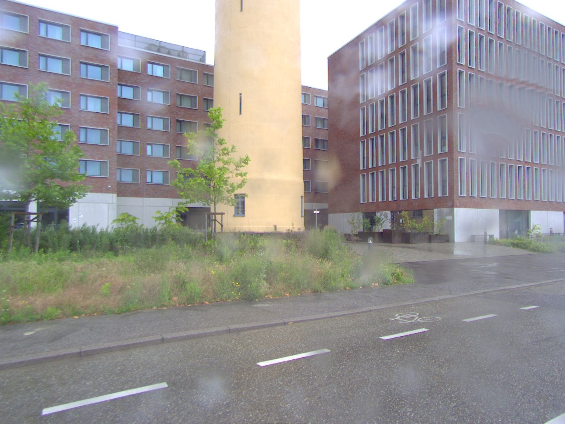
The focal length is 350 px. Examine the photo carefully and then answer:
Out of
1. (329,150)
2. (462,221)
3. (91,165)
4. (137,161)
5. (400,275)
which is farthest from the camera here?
(329,150)

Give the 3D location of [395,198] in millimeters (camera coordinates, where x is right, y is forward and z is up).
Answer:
(10518, 32418, 1253)

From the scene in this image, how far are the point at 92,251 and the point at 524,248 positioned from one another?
79.2 feet

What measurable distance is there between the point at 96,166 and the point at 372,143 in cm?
2756

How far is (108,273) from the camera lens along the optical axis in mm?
7544

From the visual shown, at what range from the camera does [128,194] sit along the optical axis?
38.4 m

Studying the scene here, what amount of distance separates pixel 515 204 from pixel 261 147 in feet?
76.7

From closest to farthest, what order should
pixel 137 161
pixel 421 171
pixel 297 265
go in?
pixel 297 265
pixel 421 171
pixel 137 161

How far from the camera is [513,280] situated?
10.4 metres

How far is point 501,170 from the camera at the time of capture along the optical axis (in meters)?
30.6

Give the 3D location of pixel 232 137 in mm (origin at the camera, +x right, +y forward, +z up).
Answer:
(-4377, 30355, 6193)

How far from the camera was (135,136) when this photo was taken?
38887 mm

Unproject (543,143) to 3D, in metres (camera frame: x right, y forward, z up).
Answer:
(25.44, 34.11, 6.39)

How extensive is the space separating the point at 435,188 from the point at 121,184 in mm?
31705

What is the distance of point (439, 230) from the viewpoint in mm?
27947

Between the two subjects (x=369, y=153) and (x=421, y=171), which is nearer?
(x=421, y=171)

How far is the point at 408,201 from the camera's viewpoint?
31.1 meters

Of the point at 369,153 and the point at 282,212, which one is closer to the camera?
the point at 282,212

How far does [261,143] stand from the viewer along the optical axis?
29.9m

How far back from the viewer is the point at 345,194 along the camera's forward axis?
1529 inches

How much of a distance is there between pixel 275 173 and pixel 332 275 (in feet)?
71.7

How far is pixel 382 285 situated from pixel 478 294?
2.27 m

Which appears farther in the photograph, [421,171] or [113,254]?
[421,171]
